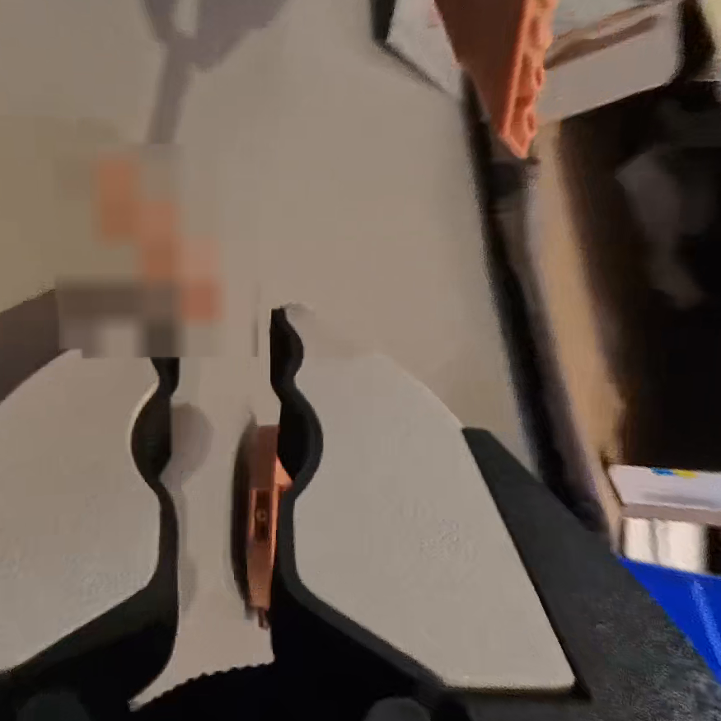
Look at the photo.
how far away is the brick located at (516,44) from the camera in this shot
I'd say 11.3 centimeters.
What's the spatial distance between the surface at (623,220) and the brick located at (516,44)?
The distance is about 38.6 centimeters.
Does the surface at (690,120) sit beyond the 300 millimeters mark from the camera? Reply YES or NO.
YES.
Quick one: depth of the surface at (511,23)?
Its depth is about 11.5 centimeters.
